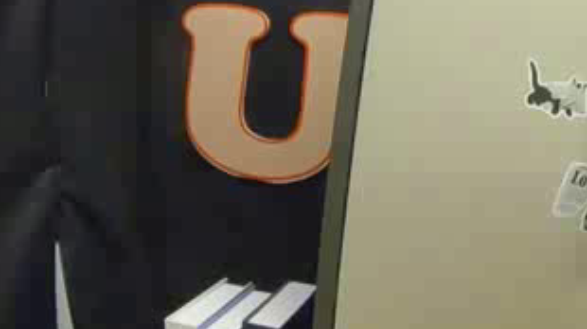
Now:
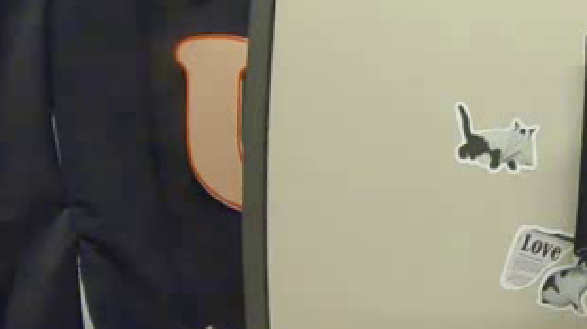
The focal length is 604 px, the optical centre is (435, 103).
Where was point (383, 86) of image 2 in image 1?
[466, 45]
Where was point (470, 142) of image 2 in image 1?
[534, 96]
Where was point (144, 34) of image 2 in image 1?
[144, 0]
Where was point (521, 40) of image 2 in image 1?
[580, 18]
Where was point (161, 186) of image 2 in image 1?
[145, 154]
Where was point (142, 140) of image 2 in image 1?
[132, 106]
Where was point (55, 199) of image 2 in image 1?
[40, 157]
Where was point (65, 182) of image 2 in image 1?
[50, 141]
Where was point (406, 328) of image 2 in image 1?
[464, 255]
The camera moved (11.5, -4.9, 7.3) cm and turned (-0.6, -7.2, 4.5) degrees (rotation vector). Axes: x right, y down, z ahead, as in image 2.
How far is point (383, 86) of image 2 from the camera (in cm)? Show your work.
Match in image 1: (466, 45)
Lens distortion: too large to triangulate
Depth ≈ 40.1 cm
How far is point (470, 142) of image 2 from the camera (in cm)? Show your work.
Match in image 1: (534, 96)
Lens distortion: small
With the camera's turn undone = (534, 96) rotated by (0.6, 7.2, -4.5) degrees = (613, 78)
Disparity in x = 613 − 470 = 143 px
Pixels from centre = 613 − 435 = 178 px
Depth = (focal length × move right − pixels from centre × move ahead) / disparity = (604 × 11.5 − 178 × 7.3) / 143 = (6946 − 1299.4) / 143 = 5646.6 / 143 = 39.5 cm
